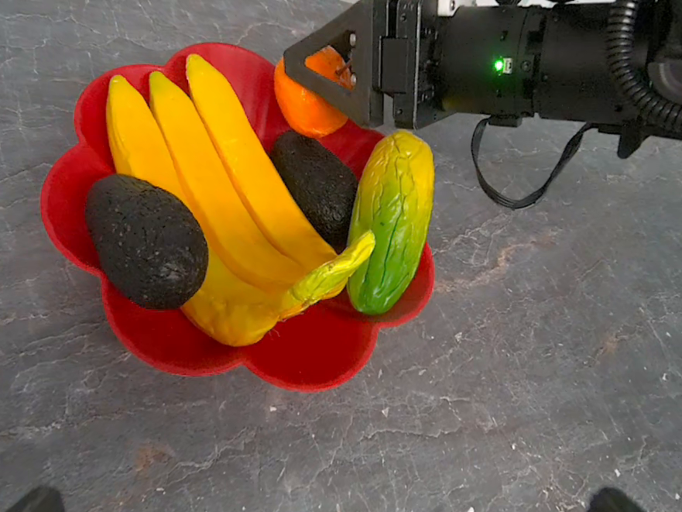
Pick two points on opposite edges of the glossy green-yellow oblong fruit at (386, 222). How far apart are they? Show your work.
True size ≈ 4.9 cm
Endpoints: (353, 216), (427, 231)
Size in the image = sqrt((427 - 353)^2 + (231 - 216)^2) = 76 px
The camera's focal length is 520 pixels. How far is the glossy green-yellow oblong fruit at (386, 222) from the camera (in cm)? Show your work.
Depth = focal length * true size / size in the image = 520 * 4.9 / 76 = 33.5 cm
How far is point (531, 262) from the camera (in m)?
0.467
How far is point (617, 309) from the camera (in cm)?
47.2
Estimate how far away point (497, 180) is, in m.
0.512
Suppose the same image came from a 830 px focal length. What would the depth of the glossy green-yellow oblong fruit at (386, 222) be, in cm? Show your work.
Depth = focal length * true size / size in the image = 830 * 4.9 / 76 = 53.5 cm
